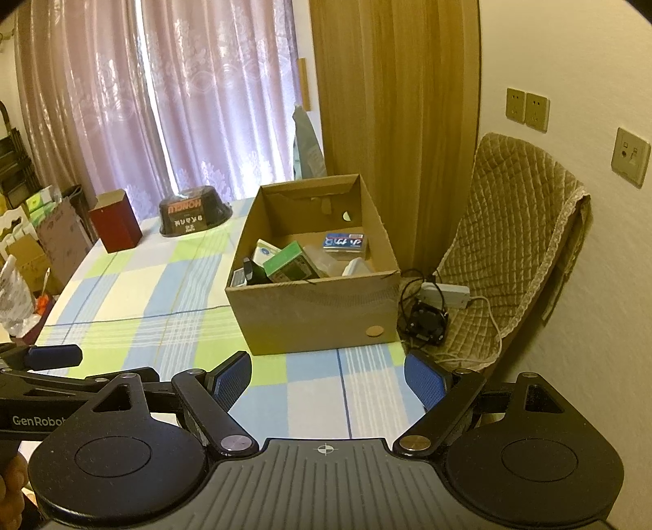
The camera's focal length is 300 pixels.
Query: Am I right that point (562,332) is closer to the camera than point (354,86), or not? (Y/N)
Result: Y
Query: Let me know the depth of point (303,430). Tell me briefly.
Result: Estimated at 0.335 metres.
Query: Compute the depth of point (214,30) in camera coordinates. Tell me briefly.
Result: Close to 1.078 metres.
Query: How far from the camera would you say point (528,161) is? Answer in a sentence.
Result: I'd estimate 0.557 metres.
